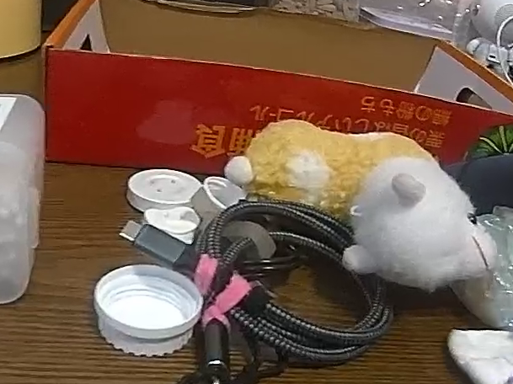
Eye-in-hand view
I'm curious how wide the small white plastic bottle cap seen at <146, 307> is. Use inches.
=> 1.6
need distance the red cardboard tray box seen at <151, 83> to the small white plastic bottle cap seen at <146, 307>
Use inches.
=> 6.1
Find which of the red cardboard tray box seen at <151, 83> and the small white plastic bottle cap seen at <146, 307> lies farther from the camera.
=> red cardboard tray box
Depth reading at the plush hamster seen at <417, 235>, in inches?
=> 9.2
